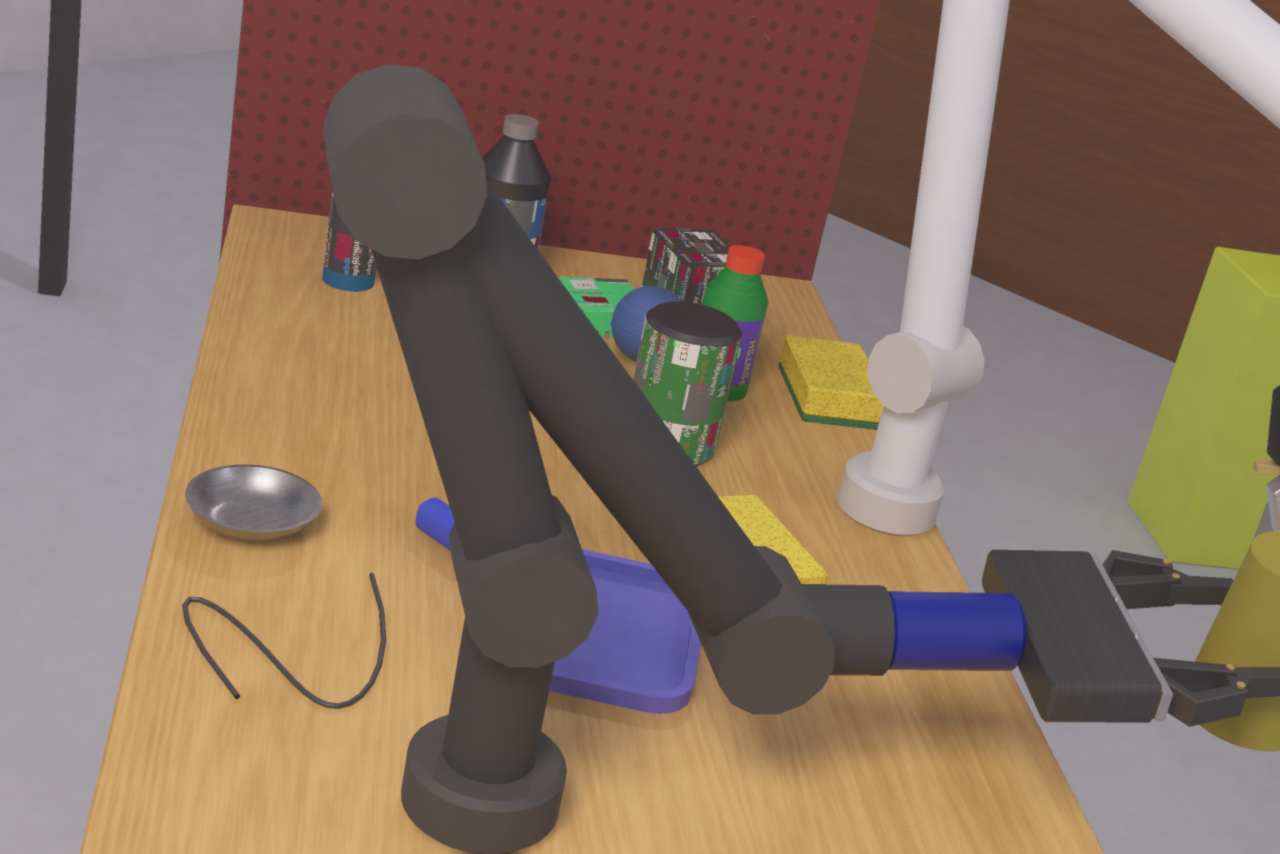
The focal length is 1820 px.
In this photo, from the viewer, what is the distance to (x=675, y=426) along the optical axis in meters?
1.370

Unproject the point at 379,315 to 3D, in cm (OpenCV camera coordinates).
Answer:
(-22.1, -9.4, 154.1)

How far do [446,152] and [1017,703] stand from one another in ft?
1.975

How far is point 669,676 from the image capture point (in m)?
1.129

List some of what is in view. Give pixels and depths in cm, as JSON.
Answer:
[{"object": "sponge", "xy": [830, 382], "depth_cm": 151.3}]

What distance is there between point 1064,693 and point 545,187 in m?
0.784

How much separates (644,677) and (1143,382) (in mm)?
3328

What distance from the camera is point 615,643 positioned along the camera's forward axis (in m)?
1.151

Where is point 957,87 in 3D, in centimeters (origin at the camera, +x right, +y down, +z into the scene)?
(21.7, -23.2, 124.6)

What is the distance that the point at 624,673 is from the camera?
1122 millimetres

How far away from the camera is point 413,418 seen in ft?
4.537

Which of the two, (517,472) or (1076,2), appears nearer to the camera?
(517,472)

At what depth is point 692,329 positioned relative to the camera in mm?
1353

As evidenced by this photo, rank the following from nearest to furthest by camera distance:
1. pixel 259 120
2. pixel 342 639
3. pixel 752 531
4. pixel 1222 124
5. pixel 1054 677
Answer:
1. pixel 1054 677
2. pixel 342 639
3. pixel 752 531
4. pixel 259 120
5. pixel 1222 124

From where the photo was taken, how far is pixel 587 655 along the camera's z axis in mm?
1132

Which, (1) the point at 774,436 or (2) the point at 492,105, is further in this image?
(2) the point at 492,105

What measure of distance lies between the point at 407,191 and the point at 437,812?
343 millimetres

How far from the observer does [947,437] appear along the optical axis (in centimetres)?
374.6
